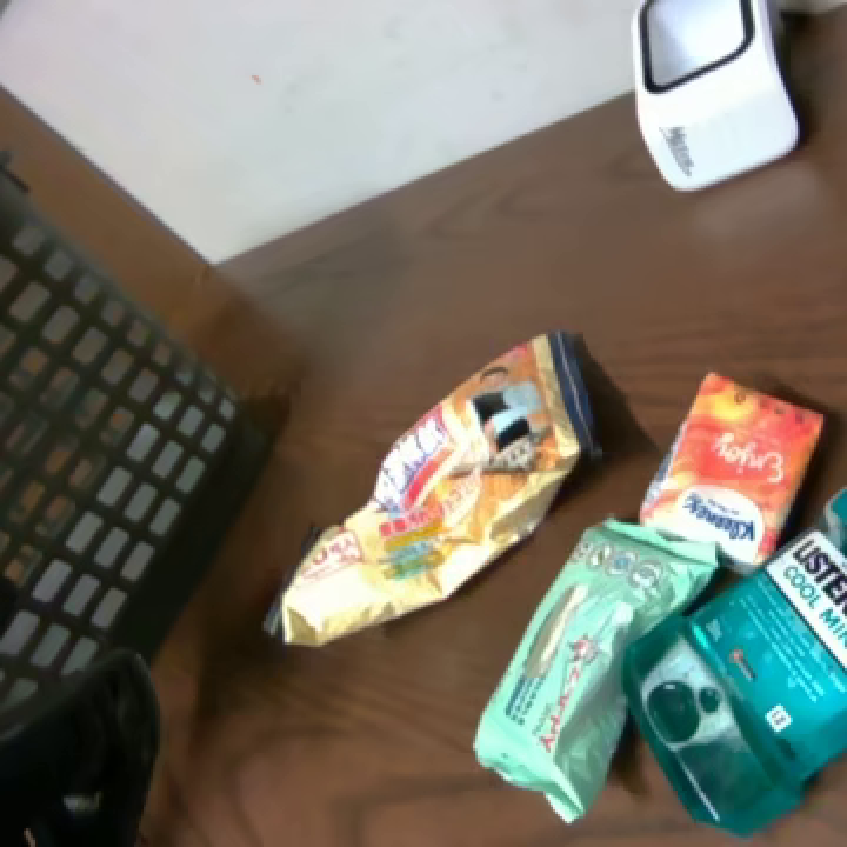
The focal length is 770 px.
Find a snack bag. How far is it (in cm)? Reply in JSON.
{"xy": [476, 467], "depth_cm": 38.6}
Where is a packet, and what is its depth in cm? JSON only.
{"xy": [634, 575], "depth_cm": 30.2}
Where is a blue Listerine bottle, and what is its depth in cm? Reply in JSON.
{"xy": [765, 681], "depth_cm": 25.0}
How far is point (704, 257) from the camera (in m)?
0.449
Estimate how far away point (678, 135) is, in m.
0.457
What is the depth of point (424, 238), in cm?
69.5
